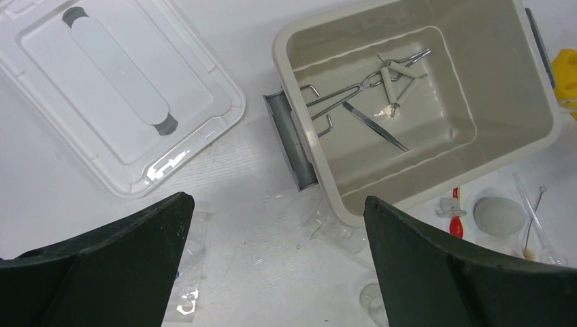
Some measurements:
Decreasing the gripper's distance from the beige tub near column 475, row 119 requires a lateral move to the right.
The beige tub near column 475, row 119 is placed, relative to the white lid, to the right in this shot.
